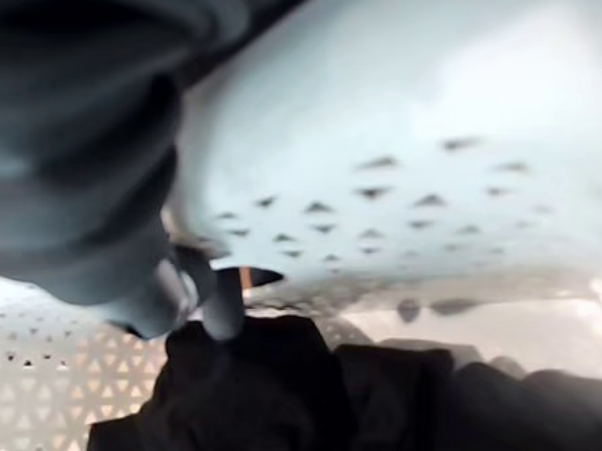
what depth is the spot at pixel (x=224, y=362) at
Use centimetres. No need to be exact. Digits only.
19
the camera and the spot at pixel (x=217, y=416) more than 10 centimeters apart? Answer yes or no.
yes
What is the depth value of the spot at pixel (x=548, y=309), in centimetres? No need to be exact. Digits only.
21
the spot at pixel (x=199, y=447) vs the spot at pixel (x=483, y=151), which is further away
spot at pixel (x=199, y=447)
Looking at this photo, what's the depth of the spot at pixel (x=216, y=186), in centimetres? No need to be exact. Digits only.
8
